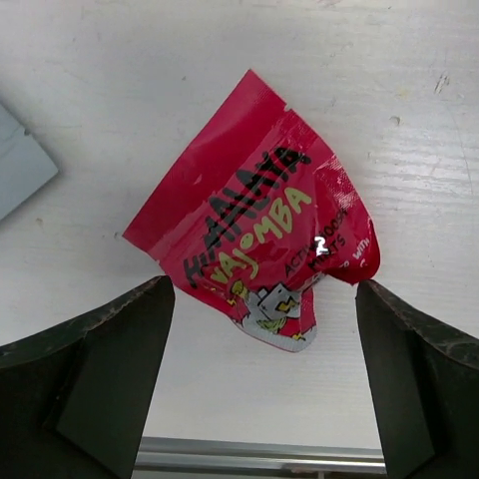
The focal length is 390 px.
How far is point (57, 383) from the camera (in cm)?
7.4
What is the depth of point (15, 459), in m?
0.07
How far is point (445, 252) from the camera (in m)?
0.17
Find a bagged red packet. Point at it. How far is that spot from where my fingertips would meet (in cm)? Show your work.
Where the fingertips would meet: pixel (262, 287), depth ~ 14.9 cm
Bagged red packet: pixel (256, 214), depth ~ 14.5 cm
Forward = object depth - fingertip depth = 14.5 - 14.9 = -0.4 cm
Right of the fingertips ~ -0.2 cm
Down from the fingertips ~ -2.7 cm
Distance = sqrt(forward**2 + right**2 + down**2) = sqrt((-0.4)**2 + (-0.2)**2 + (-2.7)**2) = 2.7 cm
